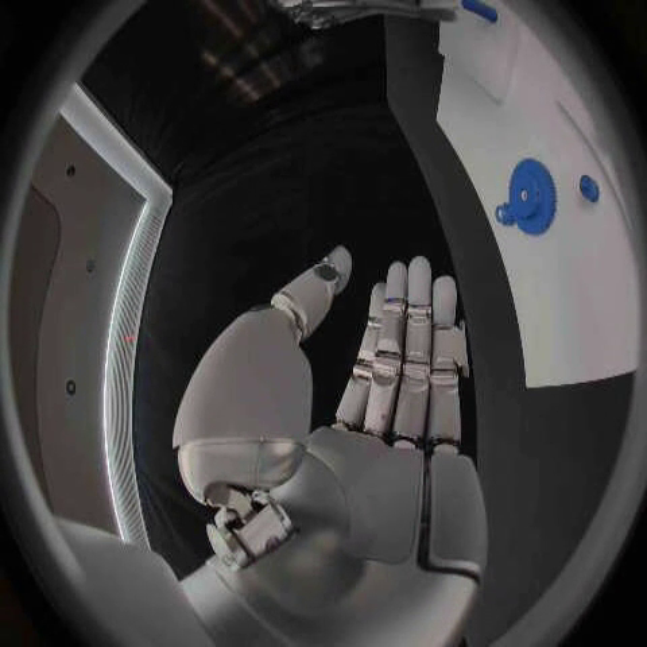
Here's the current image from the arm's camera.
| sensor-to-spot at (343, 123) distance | 76.7 centimetres. |
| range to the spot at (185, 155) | 95.4 centimetres. |
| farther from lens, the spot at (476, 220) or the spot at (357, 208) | The spot at (357, 208). |
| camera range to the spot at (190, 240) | 96.0 centimetres. |
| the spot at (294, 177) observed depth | 79.3 centimetres. |
